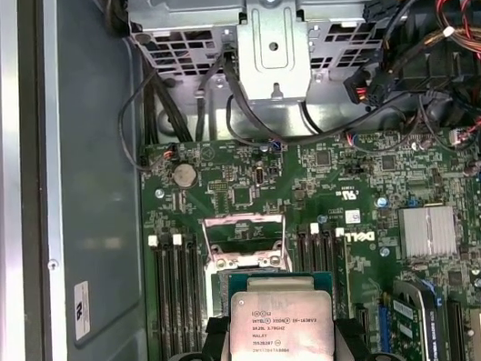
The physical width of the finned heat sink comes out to 47 millimetres.
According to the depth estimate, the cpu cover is 316 millimetres from the camera.
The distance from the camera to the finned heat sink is 310 millimetres.
